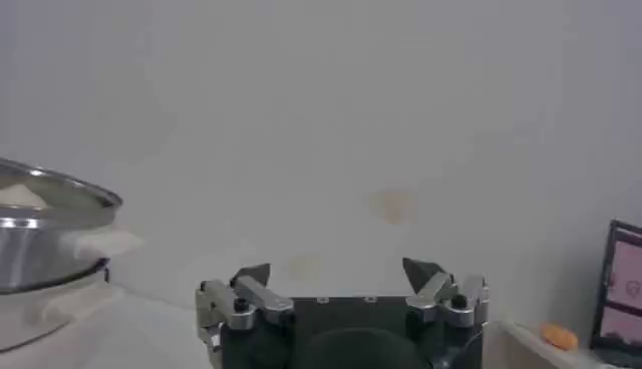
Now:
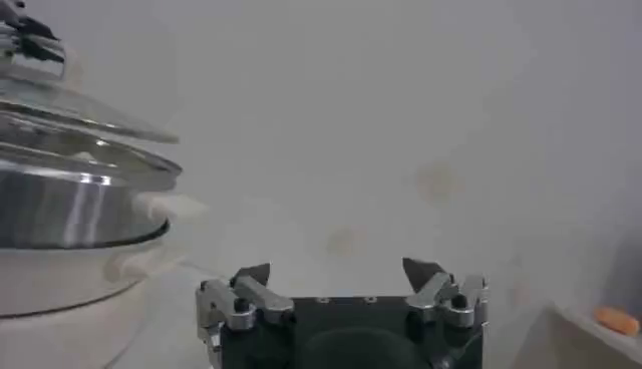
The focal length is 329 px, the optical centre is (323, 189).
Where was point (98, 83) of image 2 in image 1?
[50, 109]
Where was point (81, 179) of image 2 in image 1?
[2, 224]
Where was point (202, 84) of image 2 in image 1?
[158, 111]
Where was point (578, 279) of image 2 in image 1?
[527, 298]
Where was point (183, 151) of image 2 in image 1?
[138, 178]
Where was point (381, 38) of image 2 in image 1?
[335, 69]
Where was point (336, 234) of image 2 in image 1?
[293, 259]
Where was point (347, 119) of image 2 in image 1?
[303, 146]
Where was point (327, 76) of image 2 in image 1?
[283, 105]
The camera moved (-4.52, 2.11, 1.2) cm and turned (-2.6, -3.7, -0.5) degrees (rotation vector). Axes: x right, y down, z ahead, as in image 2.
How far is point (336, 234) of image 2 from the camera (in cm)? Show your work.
In image 1: (293, 259)
Lens distortion: small
Corrected for the turn = (293, 259) rotated by (2.6, 3.7, 0.5) degrees = (314, 243)
Disparity in x = 314 - 336 = -22 px
Pixels from centre = 314 - 323 = -9 px
Depth = (focal length × move right - pixels from centre × move ahead) / disparity = (329 × (-4.52) - (-9) × 1.2) / (-22) = (-1487.08 - (-10.8)) / (-22) = -1476.28 / (-22) = 67.1 cm
